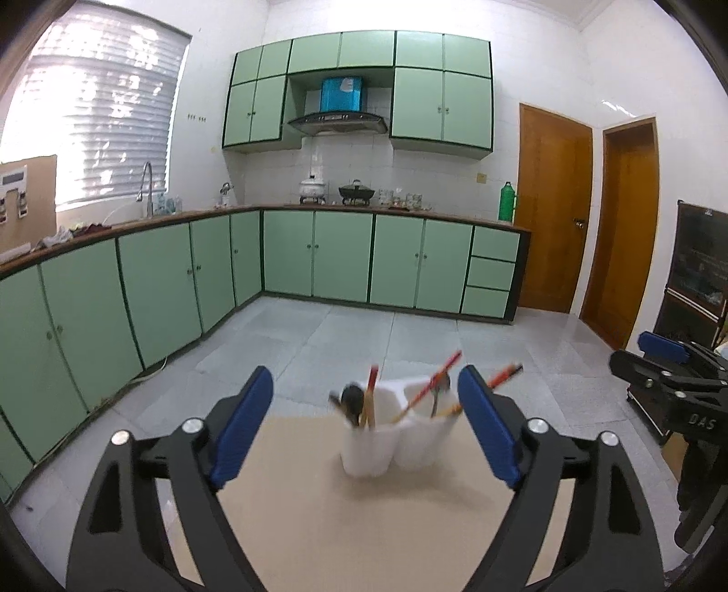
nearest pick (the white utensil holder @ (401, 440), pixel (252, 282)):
the white utensil holder @ (401, 440)
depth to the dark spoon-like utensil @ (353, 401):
0.32 m
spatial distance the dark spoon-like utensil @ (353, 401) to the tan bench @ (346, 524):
0.16 m
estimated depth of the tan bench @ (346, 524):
0.25 m
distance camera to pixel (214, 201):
2.13 m
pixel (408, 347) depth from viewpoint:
1.68 m
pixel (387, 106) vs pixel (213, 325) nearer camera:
pixel (213, 325)
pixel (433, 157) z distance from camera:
2.22 m
